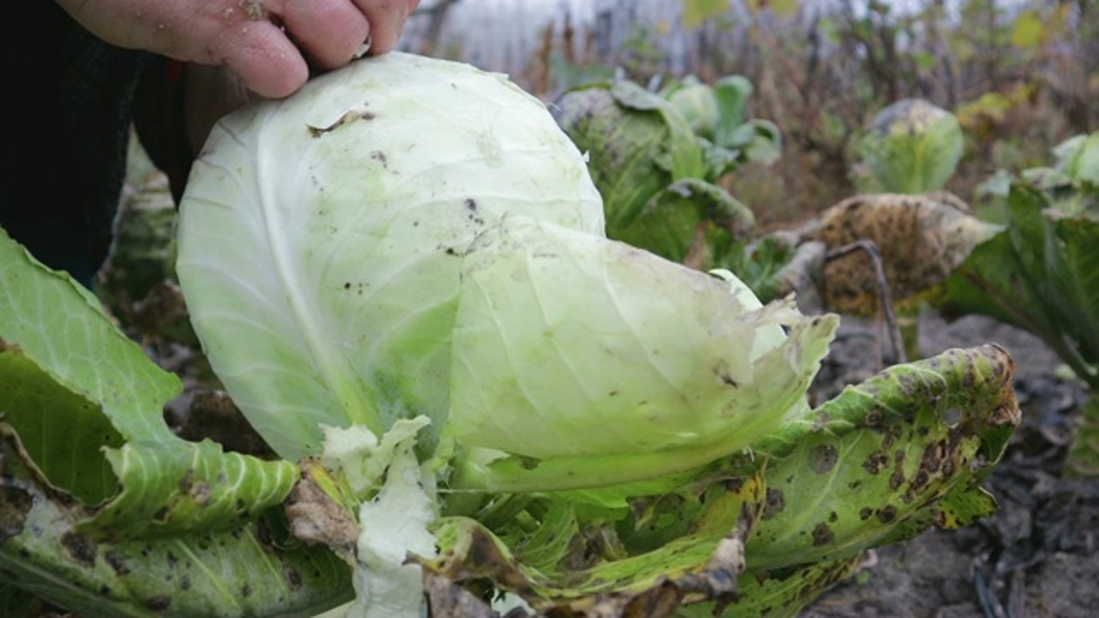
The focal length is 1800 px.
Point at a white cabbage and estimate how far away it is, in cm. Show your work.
Location: (466, 290)
Endpoints: (188, 187), (801, 409)
Span in the image = √((801 − 188)² + (409 − 187)²) = 652 px
True span ≈ 22.3 cm
Distance from the camera = focal length × true span ÷ span in the image = 1800 × 22.3 ÷ 652 = 61.6 cm
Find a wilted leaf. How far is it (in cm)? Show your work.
Location: (885, 459)
Endpoints: (747, 551), (1012, 376)
Span in the image = √((1012 − 747)² + (551 − 376)²) = 318 px
True span ≈ 10.7 cm
Distance from the camera = focal length × true span ÷ span in the image = 1800 × 10.7 ÷ 318 = 60.6 cm
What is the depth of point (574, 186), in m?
0.651
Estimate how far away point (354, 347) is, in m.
0.618
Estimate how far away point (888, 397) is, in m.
0.602
